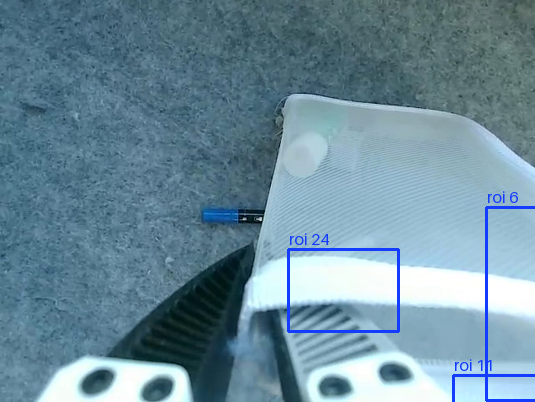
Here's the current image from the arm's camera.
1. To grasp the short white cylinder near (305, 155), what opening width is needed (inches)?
1.0
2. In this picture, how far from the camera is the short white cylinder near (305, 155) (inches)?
10.0
